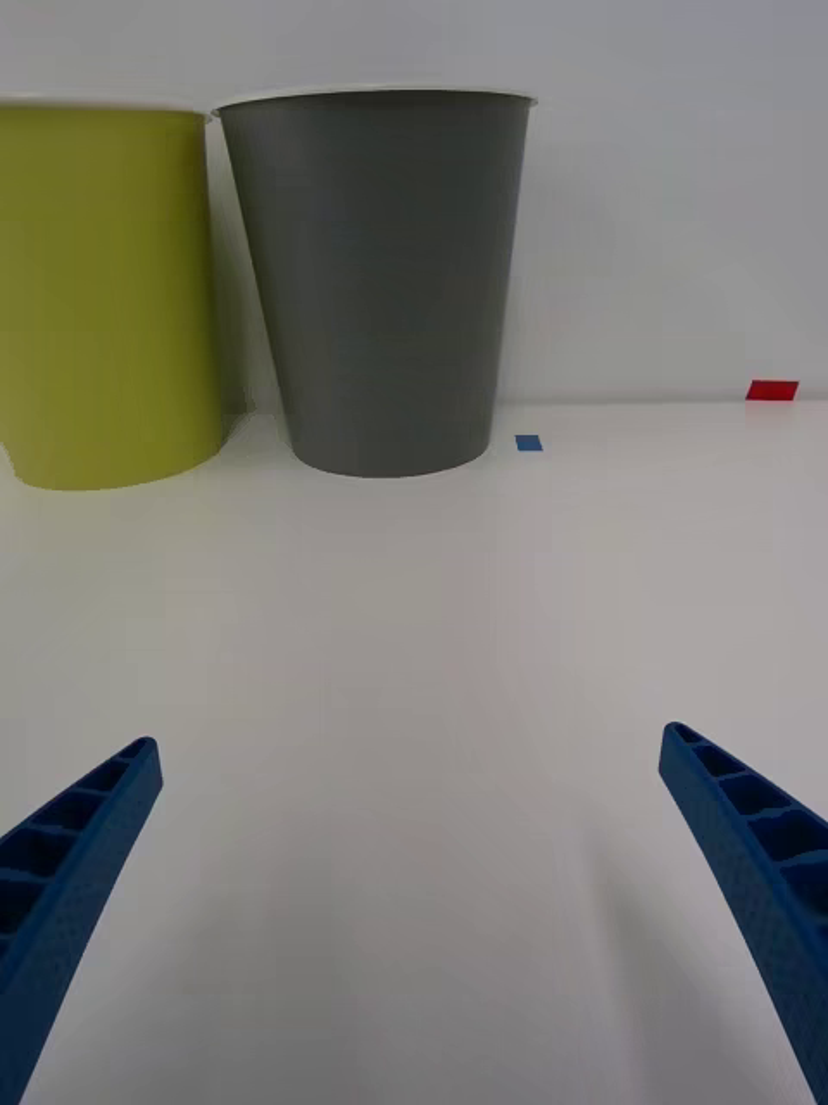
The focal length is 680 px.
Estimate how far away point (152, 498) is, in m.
0.46
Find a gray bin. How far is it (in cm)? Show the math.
Position in the image: (380, 263)
Opposite edges: (376, 90), (376, 475)
Size in pixels = 475 - 90 = 385 px
Physical size ≈ 22.6 cm
Depth = focal length × physical size / size in pixels = 680 × 22.6 / 385 = 39.9 cm
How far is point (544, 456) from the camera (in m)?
0.51
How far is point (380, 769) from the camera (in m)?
0.24
